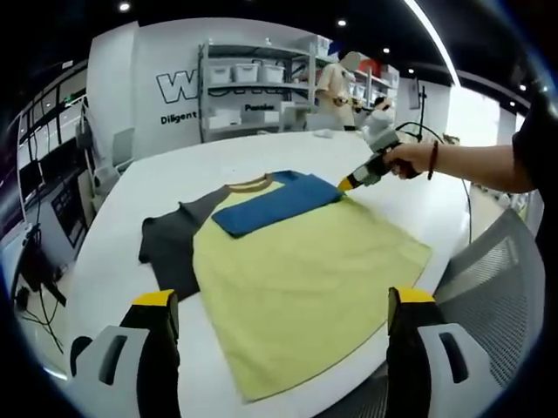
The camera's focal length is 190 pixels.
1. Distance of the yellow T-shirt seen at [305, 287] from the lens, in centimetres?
22.0 centimetres
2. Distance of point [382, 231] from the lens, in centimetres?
31.7 centimetres
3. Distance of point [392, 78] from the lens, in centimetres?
321.8 centimetres
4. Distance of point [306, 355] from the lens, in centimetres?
14.3 centimetres
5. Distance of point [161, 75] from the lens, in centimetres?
158.4 centimetres
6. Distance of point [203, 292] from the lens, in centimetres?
20.4 centimetres
